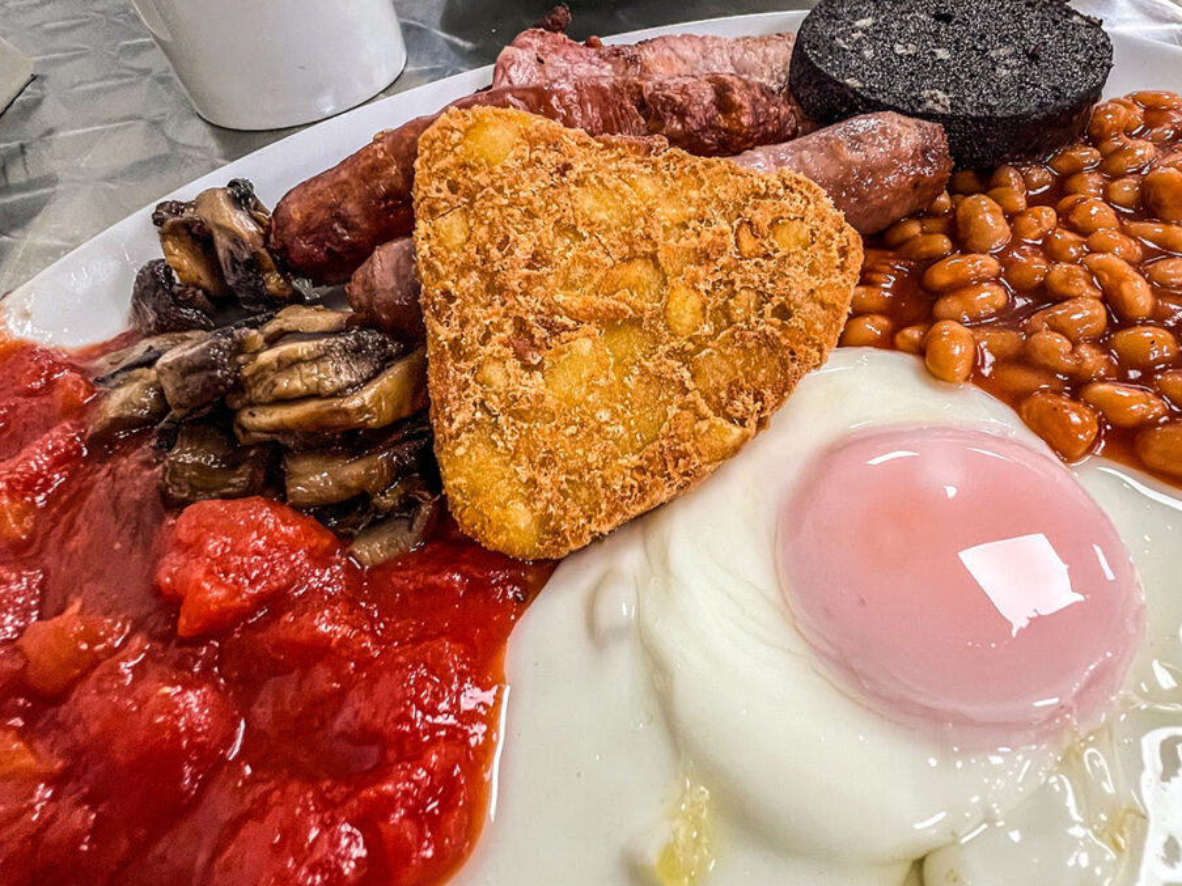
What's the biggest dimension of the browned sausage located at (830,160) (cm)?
13.6 cm
